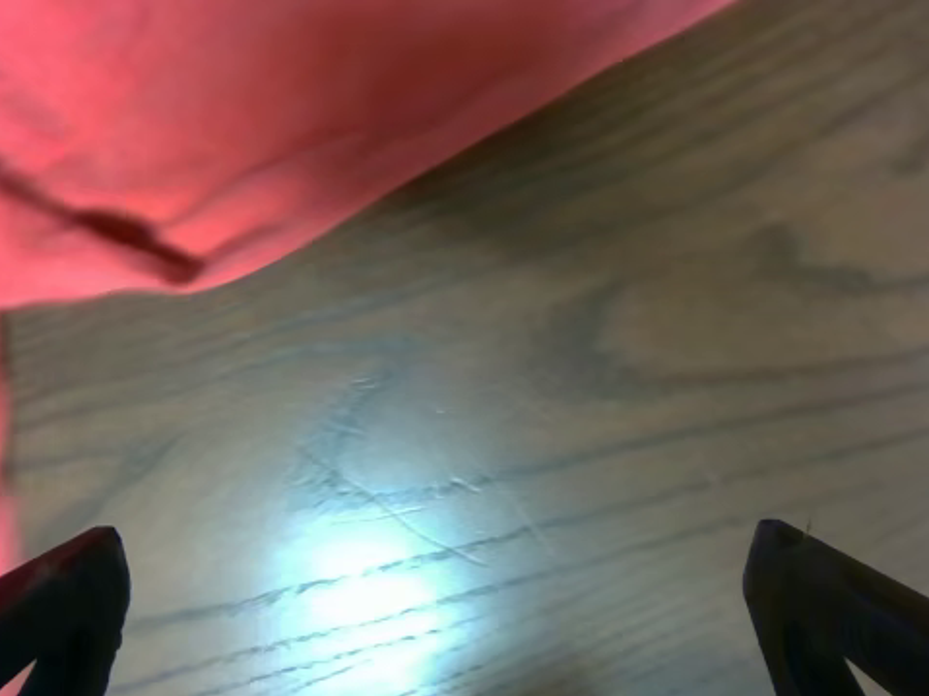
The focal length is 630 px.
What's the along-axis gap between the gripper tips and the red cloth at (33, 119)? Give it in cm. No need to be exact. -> 14 cm.
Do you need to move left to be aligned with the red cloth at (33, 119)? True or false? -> True.
